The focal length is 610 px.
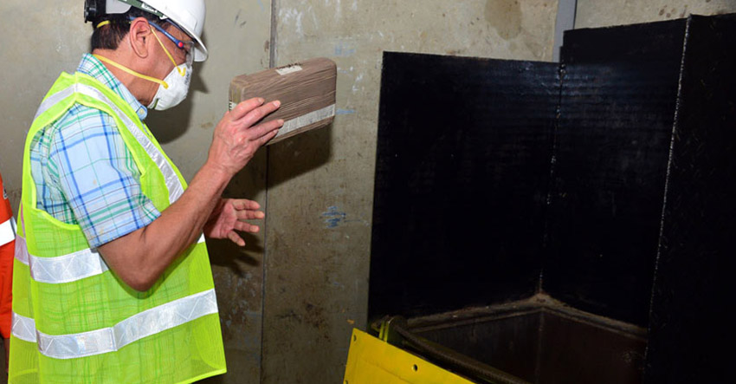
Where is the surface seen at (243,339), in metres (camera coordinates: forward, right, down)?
(1.98, -0.40, 0.48)

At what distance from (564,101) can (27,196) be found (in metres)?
1.61

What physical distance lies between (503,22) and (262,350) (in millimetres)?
1384

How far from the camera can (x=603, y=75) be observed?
6.25 ft

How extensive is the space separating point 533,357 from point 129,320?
1.49 meters

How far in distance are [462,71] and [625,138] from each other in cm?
56

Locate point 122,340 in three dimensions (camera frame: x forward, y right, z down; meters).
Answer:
(1.14, -0.46, 0.28)

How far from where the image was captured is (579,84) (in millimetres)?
1979

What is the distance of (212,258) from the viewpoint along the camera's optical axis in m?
1.92

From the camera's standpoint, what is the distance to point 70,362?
3.66ft

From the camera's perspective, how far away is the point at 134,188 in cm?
102

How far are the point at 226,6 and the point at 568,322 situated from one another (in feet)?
4.96

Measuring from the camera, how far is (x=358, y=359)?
1.52 metres

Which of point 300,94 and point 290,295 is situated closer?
point 300,94

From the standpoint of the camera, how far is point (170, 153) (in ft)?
5.94

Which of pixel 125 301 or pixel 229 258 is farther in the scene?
pixel 229 258

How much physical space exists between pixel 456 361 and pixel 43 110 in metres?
0.98

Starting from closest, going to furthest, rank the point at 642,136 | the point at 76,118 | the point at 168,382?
the point at 76,118 → the point at 168,382 → the point at 642,136

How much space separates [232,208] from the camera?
1.54 m

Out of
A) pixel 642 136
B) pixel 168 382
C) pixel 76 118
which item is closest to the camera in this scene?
pixel 76 118

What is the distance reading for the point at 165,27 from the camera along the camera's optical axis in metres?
1.22

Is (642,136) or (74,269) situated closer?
(74,269)

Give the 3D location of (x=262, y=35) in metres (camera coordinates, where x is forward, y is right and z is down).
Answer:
(1.84, -0.32, -0.47)
